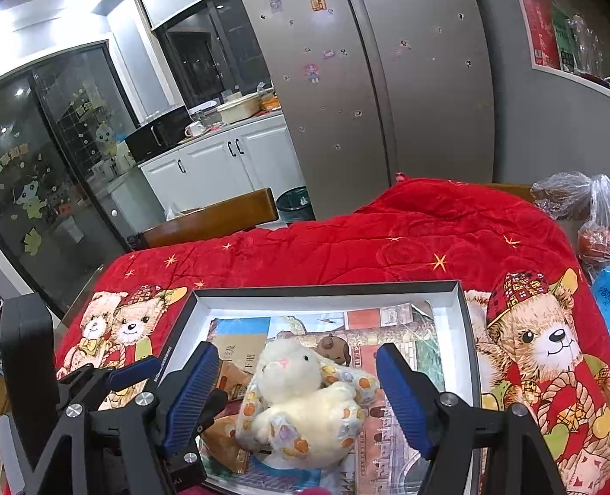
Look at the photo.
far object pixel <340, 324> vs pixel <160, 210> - pixel <160, 210>
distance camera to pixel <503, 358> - 18.0 centimeters
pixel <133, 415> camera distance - 5.6 centimeters
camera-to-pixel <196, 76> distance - 169.0 centimeters
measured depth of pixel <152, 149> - 163.1 centimeters
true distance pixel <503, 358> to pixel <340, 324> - 17.2 centimeters
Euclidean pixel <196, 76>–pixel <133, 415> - 232.9 centimeters
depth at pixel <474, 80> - 72.1 centimeters
